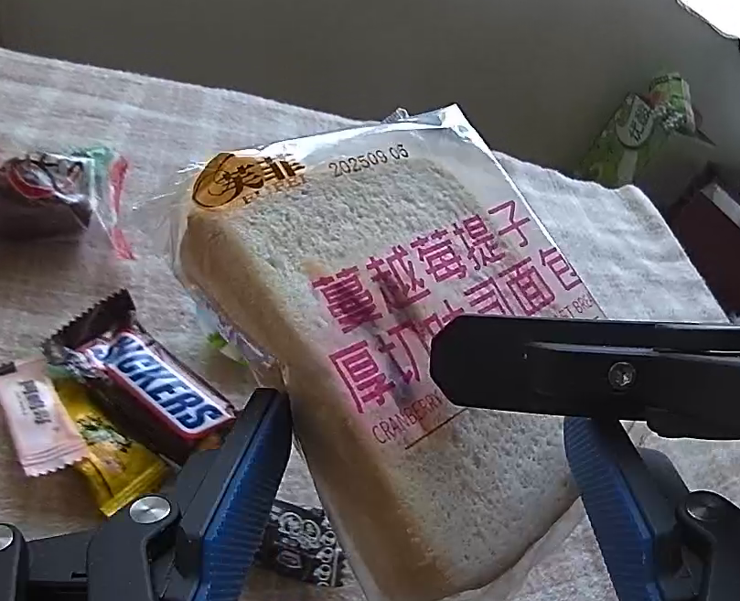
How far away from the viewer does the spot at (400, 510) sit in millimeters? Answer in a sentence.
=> The spot at (400, 510) sits about 101 mm away.
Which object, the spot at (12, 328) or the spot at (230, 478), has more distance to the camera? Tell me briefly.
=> The spot at (12, 328).
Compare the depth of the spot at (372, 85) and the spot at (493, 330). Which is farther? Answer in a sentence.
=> The spot at (372, 85) sits farther back.
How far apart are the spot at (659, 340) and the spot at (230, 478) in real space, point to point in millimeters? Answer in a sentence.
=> My estimate is 76 mm.
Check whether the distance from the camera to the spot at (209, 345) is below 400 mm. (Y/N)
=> Y
